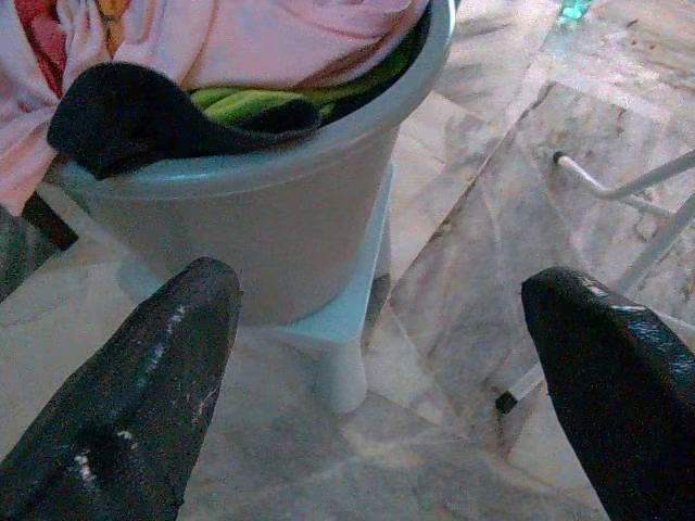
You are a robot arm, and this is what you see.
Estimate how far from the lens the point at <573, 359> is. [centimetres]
It's roughly 8.3 cm from the lens.

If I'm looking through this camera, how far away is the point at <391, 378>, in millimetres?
It's 713 mm away.

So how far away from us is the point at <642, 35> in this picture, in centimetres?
117.4 cm.

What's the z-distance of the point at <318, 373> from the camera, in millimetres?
That's 646 mm.

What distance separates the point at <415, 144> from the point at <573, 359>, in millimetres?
I get 914 mm.

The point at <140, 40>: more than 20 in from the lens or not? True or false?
false

